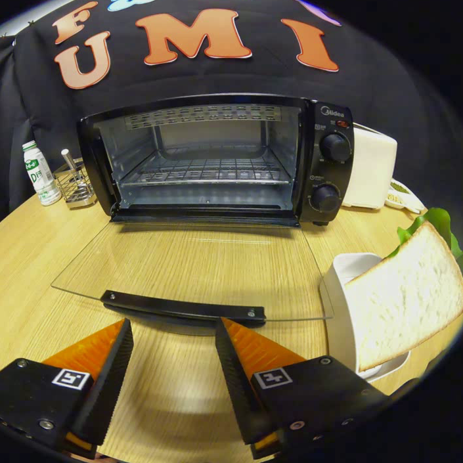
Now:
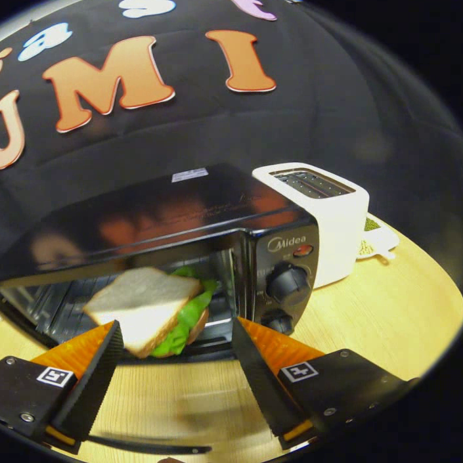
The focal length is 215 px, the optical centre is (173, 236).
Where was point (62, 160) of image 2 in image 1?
[143, 87]
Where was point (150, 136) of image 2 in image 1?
[227, 81]
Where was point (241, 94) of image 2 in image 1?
[308, 68]
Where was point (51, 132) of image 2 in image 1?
[137, 64]
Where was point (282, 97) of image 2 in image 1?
[343, 79]
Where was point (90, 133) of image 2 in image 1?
[173, 69]
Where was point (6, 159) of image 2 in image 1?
[87, 81]
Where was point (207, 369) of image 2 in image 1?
[256, 239]
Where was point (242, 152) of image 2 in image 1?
hidden
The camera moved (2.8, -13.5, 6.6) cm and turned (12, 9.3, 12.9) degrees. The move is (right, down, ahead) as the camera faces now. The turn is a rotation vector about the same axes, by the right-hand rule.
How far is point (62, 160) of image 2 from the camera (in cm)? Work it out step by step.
In image 1: (143, 87)
Lens distortion: too large to triangulate
Estimated depth ≈ 53.5 cm
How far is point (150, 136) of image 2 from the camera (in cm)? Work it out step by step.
In image 1: (227, 81)
Lens distortion: too large to triangulate
Estimated depth ≈ 50.8 cm
